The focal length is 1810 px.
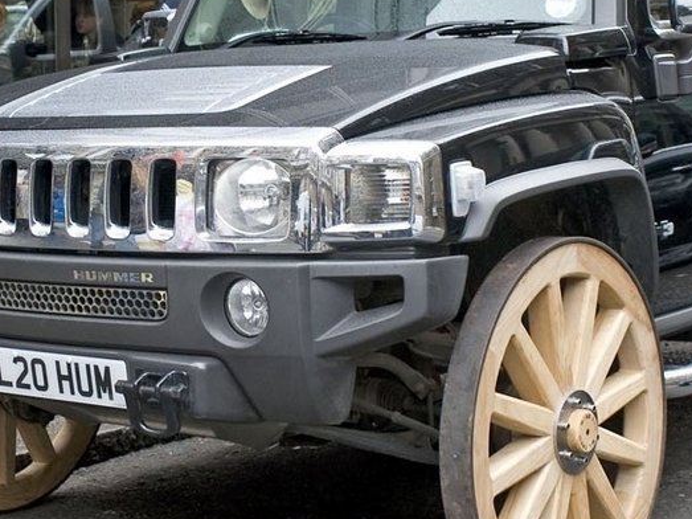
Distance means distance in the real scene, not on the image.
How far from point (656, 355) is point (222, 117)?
1.38 m

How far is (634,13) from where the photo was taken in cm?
533

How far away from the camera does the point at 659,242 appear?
5.37 m

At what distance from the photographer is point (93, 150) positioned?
4355 mm

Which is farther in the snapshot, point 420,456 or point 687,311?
point 687,311

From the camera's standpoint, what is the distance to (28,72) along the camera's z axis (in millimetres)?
11235

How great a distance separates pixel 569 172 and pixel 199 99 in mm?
945

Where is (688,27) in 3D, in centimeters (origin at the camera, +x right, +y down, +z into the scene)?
(100, -68, 531)

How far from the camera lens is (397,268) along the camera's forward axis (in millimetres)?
4070

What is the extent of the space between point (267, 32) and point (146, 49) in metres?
0.52

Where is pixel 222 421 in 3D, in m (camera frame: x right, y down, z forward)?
(-0.29, 0.38, 4.28)

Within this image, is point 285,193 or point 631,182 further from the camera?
point 631,182

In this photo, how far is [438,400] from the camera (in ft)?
15.8

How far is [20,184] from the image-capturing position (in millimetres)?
4495

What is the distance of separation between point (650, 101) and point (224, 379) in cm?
180

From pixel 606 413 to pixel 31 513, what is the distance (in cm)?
201

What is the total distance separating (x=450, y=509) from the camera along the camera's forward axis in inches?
165

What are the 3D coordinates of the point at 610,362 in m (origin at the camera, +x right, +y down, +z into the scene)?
(0.68, 0.26, 4.69)

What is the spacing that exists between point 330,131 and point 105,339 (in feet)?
2.53

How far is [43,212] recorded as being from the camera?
4453mm
